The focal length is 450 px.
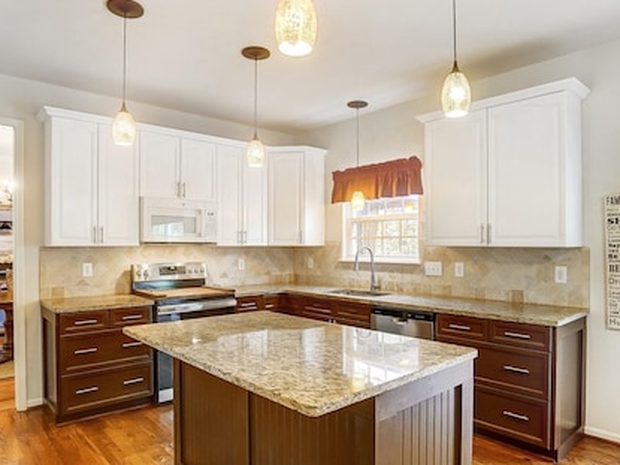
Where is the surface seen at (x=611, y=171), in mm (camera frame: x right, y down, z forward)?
(1969, -398, 2921)

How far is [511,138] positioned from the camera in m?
3.08

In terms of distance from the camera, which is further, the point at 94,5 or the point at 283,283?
the point at 283,283

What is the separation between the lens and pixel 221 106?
14.2 feet

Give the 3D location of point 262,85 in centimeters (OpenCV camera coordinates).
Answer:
(-40, -122, 378)

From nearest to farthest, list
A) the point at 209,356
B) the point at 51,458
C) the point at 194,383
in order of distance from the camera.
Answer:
the point at 209,356 < the point at 194,383 < the point at 51,458

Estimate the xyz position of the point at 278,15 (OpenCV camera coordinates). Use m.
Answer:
(-0.10, -0.68, 1.42)

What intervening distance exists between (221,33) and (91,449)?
2771 millimetres

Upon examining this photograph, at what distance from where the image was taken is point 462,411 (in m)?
1.84

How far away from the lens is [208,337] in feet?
7.02

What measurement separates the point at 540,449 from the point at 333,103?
3184 millimetres

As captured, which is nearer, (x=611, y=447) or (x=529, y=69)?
(x=611, y=447)

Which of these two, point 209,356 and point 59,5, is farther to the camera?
point 59,5

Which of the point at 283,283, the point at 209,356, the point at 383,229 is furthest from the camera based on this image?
the point at 283,283

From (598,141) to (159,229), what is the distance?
344 centimetres

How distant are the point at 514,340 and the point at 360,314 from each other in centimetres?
127

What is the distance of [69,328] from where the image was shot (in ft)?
10.8

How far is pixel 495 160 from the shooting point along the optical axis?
3.16m

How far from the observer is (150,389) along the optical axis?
3666 millimetres

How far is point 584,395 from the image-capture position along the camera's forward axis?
300 cm

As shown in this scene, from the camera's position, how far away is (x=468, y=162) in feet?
10.8

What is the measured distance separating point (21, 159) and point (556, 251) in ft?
13.4

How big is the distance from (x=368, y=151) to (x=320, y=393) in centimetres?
352
